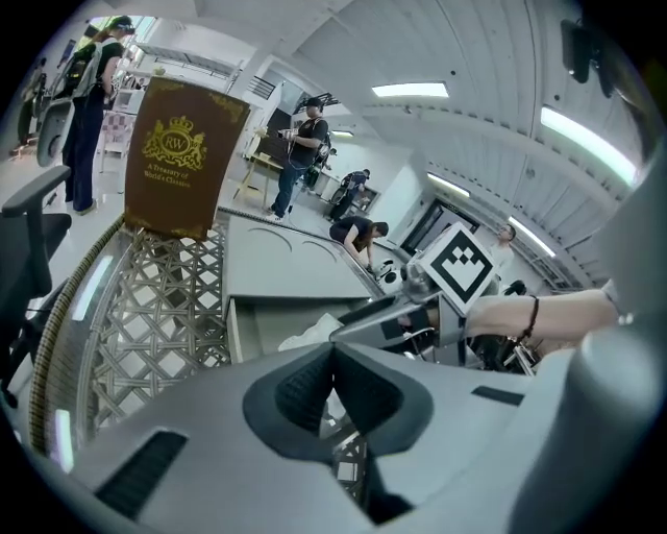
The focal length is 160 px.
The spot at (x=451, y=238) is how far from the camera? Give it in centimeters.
12.0 cm.
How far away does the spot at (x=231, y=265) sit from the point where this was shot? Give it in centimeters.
16.7 cm.
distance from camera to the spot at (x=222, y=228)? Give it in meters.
0.298 m.
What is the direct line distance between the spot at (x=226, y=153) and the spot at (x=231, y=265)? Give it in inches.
6.1 in.
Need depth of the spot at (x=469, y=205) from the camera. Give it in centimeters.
345.4 cm.
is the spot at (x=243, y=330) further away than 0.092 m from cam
Yep.
